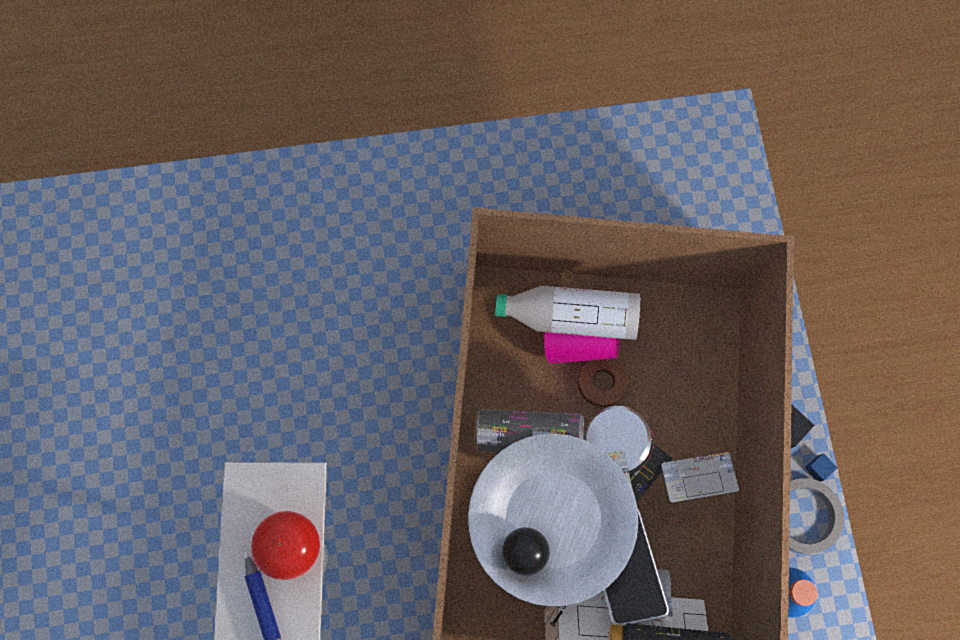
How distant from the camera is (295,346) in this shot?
1475mm

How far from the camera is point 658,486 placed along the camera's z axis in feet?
4.714

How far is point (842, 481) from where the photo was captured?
2112 millimetres

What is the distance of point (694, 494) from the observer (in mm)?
1297

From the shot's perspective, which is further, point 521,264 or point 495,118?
point 495,118

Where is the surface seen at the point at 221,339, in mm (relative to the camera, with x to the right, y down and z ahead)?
(-364, 27, 1475)

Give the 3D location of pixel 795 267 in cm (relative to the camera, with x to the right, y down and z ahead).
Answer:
(66.9, -11.1, 221.9)

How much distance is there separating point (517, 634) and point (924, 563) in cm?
108.4

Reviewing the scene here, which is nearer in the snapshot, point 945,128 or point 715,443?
point 715,443

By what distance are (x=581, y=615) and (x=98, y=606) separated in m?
0.640

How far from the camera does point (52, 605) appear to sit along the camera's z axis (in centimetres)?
138.4

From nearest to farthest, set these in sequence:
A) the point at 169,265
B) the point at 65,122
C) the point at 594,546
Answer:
the point at 594,546 → the point at 169,265 → the point at 65,122

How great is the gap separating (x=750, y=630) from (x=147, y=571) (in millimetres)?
788

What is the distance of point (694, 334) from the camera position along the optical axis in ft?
4.888

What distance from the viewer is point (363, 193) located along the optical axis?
1532 mm

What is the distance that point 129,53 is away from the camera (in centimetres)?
230.2

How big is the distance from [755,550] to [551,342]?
1.227 feet
